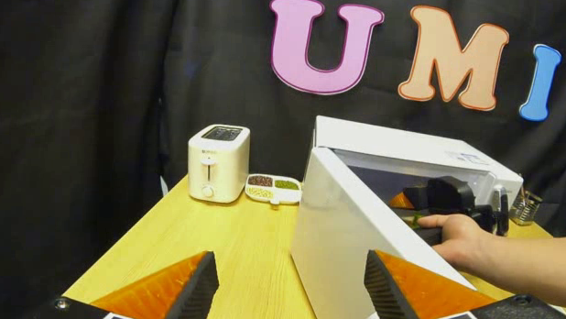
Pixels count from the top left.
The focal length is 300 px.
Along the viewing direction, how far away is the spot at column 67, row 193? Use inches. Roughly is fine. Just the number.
20
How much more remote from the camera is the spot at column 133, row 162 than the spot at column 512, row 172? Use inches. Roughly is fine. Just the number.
12
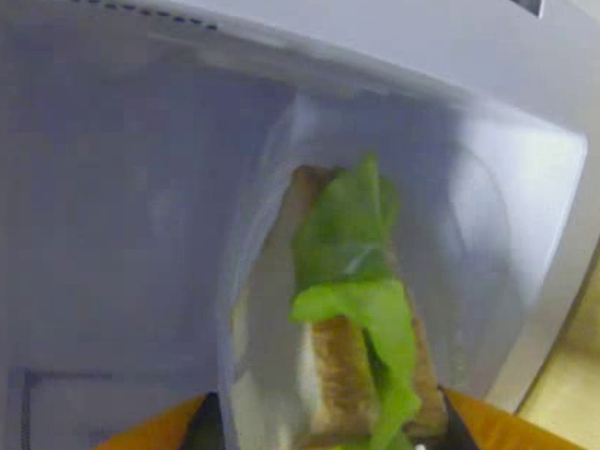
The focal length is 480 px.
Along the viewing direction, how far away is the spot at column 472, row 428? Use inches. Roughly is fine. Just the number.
4
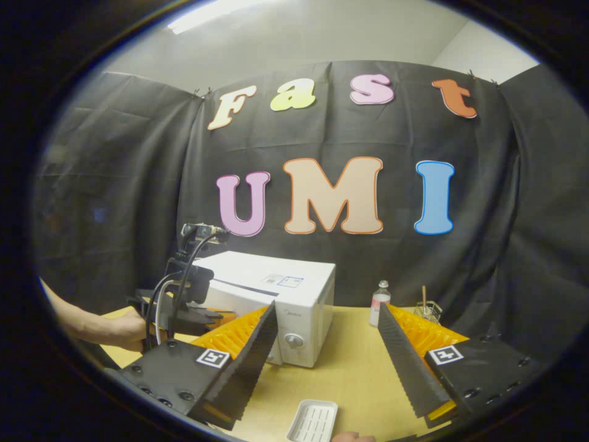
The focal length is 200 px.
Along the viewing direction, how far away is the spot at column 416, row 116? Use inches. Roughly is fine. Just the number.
22
